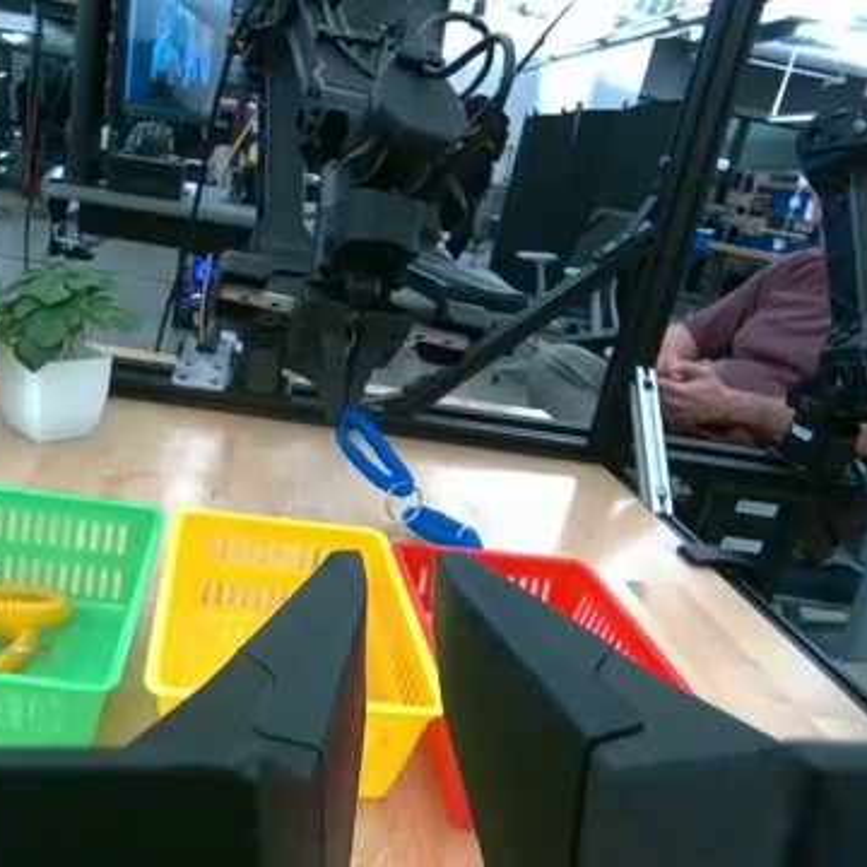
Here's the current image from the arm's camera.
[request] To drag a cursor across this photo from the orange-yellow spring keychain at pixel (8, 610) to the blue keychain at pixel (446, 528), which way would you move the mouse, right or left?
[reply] Right.
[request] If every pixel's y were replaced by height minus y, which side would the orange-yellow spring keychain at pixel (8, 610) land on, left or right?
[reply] Left.
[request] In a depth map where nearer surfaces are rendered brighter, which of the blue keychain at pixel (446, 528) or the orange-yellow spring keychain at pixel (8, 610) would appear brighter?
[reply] The orange-yellow spring keychain.
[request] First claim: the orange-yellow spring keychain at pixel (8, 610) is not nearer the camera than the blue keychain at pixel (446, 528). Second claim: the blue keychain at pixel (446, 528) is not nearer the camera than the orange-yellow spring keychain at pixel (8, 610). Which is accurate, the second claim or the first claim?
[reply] The second claim.
